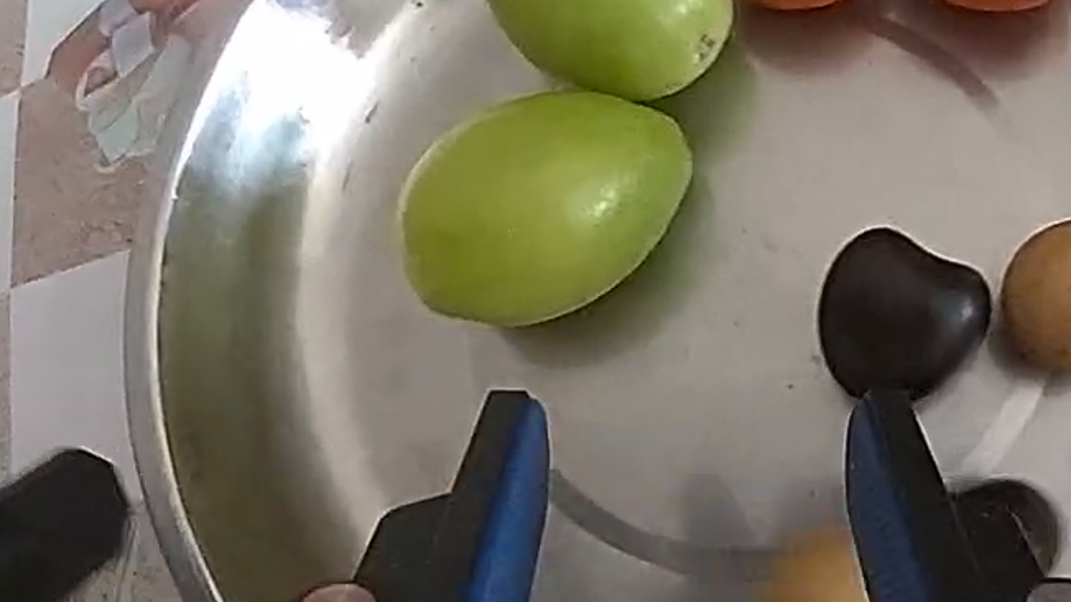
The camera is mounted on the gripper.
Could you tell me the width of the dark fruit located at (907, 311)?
roughly 2.6 cm
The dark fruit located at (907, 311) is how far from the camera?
About 15.6 cm from the camera.
